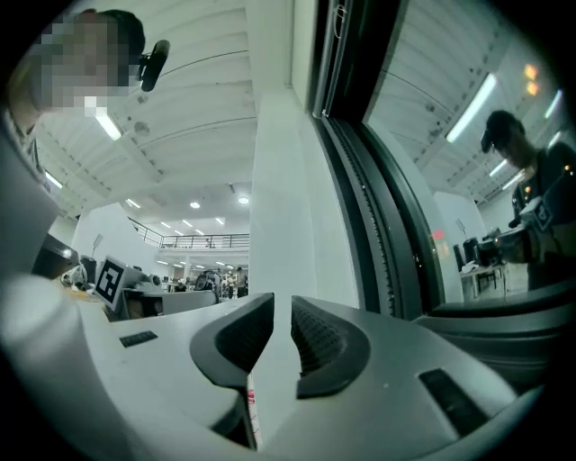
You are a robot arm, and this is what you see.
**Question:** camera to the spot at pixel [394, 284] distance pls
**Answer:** 214 mm or so.

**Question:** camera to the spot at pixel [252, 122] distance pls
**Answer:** 1292 mm or so.

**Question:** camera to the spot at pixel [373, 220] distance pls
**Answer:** 270 mm or so.

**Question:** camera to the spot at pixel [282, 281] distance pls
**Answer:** 278 mm or so.

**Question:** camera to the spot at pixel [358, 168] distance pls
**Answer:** 322 mm or so.

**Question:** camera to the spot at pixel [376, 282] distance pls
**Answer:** 256 mm or so.

